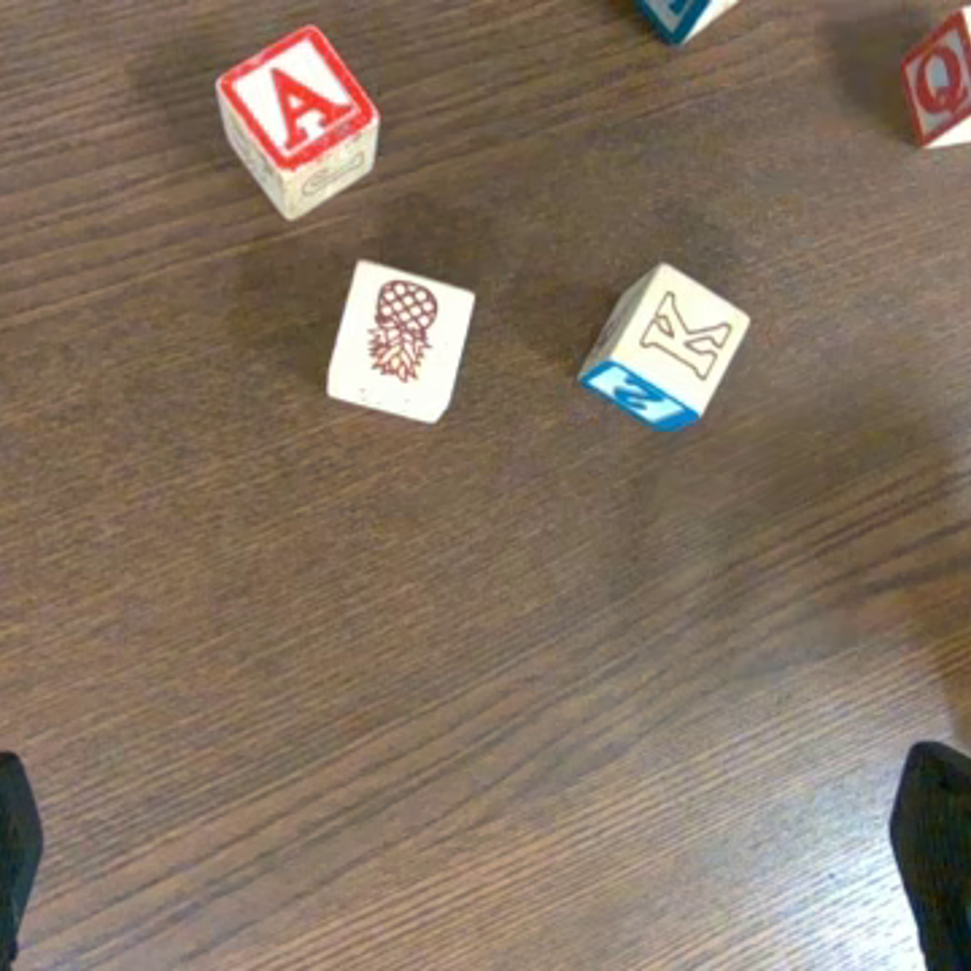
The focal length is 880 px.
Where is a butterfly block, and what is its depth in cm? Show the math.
Pixel: (659, 362)
Edge pixels: (627, 411), (702, 286)
Size in the image = √((702 − 627)² + (411 − 286)²) = 146 px
Physical size ≈ 3.9 cm
Depth = focal length × physical size ÷ size in the image = 880 × 3.9 ÷ 146 = 23.5 cm
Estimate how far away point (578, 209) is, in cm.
26.2
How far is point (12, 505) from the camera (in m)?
0.229
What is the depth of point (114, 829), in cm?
22.5
